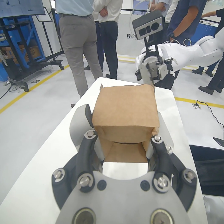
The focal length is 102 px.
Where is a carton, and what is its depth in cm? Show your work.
Position in the image: (125, 110)
Endpoints: (94, 126), (159, 122)
Span in pixels = sqrt((159 - 94)^2 + (126 - 122)^2) = 65 px
Real span ≈ 6.3 cm
Distance = focal length * real span / span in pixels = 102 * 6.3 / 65 = 9.9 cm
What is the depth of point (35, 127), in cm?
114.2
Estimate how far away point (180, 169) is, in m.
0.07
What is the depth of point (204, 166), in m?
0.66
